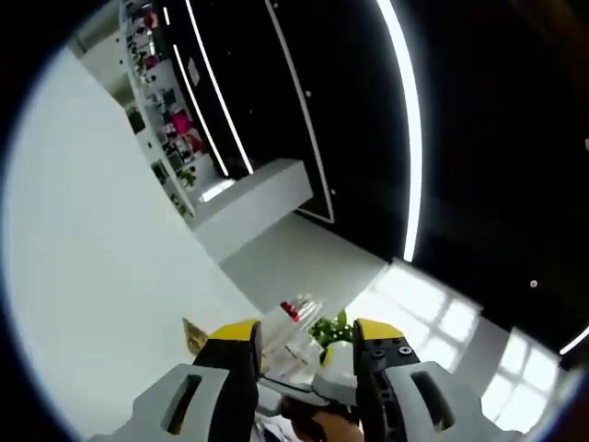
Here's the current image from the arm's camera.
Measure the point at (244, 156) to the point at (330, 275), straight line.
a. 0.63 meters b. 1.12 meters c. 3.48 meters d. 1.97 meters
c
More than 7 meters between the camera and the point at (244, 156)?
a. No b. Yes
a
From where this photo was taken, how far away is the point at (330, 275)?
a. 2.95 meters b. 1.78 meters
a
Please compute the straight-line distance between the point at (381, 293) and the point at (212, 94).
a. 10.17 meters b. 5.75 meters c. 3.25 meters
b
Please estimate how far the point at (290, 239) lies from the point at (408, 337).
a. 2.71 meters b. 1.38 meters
a
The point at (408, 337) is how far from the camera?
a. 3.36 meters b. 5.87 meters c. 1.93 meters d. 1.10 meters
c
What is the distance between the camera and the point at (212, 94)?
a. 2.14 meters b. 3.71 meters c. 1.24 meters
b
